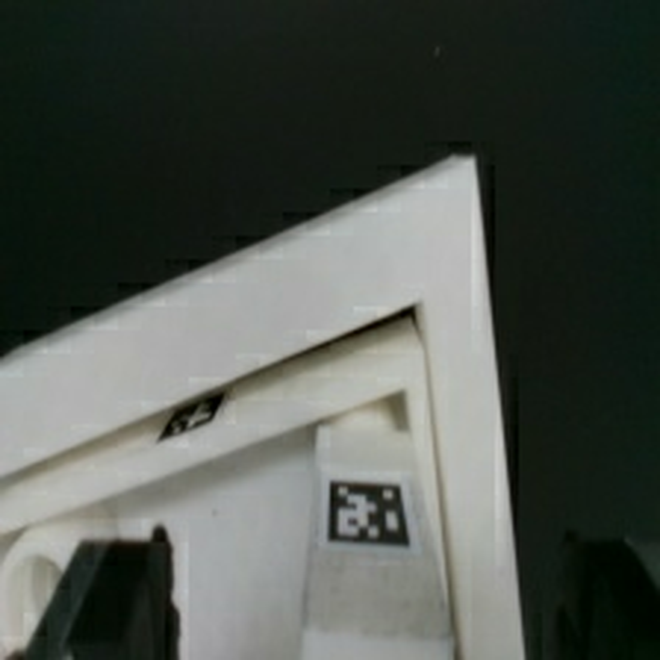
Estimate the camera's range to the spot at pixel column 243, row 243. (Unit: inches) 6.7 inches
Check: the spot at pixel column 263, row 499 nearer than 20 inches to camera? Yep
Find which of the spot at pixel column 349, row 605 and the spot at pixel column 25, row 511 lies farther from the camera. The spot at pixel column 25, row 511
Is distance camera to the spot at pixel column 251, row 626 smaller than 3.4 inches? Nope
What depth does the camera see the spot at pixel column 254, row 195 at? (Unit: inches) 6.6 inches
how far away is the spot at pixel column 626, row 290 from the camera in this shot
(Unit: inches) 6.7 inches
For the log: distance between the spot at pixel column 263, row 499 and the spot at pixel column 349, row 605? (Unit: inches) 3.5 inches
